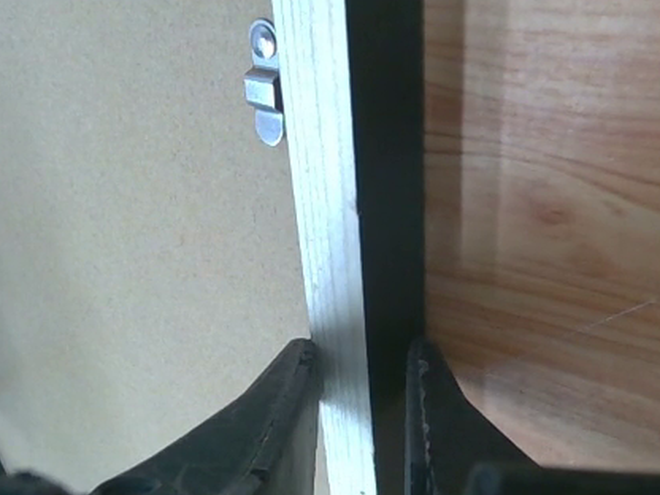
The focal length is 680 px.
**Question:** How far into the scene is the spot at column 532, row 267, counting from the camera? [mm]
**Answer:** Approx. 123 millimeters

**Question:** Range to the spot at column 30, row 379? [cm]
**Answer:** Approx. 33.4 centimeters

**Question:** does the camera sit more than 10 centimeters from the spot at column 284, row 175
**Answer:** Yes

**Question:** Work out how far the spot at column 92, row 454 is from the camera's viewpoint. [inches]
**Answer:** Approx. 12.6 inches

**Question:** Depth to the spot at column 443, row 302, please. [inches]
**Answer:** Approx. 5.5 inches

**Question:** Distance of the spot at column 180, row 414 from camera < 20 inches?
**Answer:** Yes

